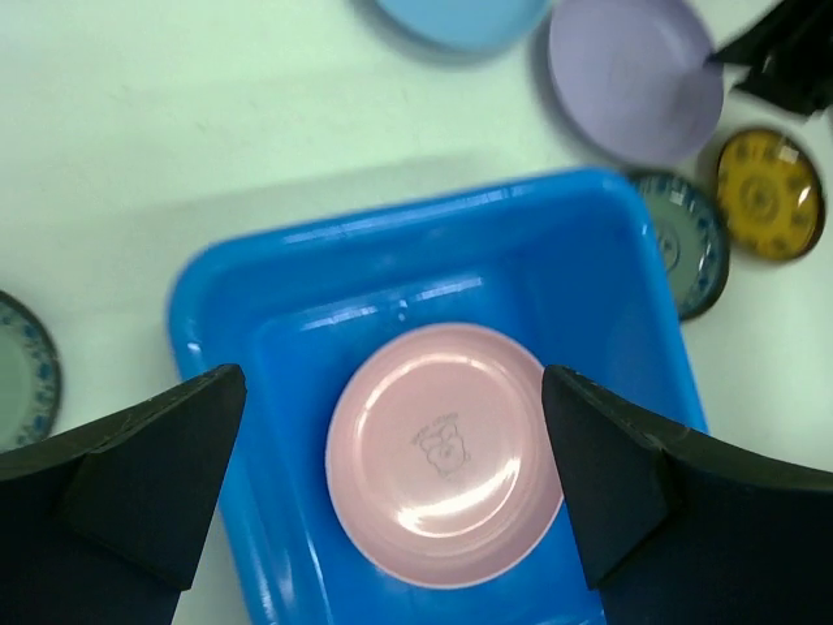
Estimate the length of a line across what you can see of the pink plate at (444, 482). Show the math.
Physical span ~ 19.5 cm
Opposite edges: (419, 330), (460, 586)
Span in the image = sqrt((460 - 419)**2 + (586 - 330)**2) = 259 px
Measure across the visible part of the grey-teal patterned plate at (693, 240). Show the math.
Physical span ~ 13.5 cm
Opposite edges: (669, 173), (713, 304)
Span in the image = sqrt((713 - 669)**2 + (304 - 173)**2) = 138 px
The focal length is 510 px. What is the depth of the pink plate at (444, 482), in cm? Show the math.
Depth = focal length * physical span / span in the image = 510 * 19.5 / 259 = 38.4 cm
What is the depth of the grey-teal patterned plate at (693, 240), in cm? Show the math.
Depth = focal length * physical span / span in the image = 510 * 13.5 / 138 = 49.9 cm
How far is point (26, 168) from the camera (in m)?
0.355
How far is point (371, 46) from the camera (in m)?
0.436
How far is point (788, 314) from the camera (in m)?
0.539
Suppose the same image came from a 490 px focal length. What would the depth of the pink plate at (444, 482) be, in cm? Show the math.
Depth = focal length * physical span / span in the image = 490 * 19.5 / 259 = 36.9 cm
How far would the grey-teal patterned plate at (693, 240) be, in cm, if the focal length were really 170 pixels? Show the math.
Depth = focal length * physical span / span in the image = 170 * 13.5 / 138 = 16.6 cm
